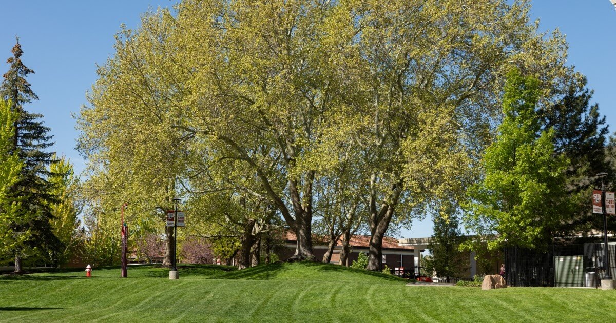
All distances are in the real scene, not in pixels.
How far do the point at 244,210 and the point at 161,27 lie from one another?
49.4ft

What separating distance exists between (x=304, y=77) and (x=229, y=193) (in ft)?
36.9

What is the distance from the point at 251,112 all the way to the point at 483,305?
63.9 feet

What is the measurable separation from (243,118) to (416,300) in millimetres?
16928

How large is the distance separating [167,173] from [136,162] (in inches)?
70.7

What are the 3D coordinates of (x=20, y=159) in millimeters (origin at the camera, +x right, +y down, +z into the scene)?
(-21840, -176, 47844)

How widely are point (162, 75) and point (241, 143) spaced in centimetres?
690

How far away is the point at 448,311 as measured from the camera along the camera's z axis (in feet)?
72.1

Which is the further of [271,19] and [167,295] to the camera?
[271,19]

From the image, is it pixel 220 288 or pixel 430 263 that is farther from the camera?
pixel 430 263

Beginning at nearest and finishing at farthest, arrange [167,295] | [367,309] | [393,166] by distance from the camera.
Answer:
[367,309] < [167,295] < [393,166]

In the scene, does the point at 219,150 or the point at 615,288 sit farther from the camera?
the point at 219,150

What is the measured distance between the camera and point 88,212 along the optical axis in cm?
7062

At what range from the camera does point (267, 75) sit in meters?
36.2

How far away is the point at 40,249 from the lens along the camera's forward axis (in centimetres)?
4934

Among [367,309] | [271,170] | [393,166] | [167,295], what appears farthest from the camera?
[271,170]

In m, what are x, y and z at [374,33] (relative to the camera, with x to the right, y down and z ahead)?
(3.73, -7.22, 35.34)

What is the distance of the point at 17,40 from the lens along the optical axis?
50281mm

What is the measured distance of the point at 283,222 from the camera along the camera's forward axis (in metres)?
52.8

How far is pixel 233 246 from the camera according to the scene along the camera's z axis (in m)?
60.5

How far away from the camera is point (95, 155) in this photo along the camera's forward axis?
154 feet

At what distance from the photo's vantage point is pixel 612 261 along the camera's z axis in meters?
32.5

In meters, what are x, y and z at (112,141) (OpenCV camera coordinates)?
(-11.43, -1.19, 36.81)
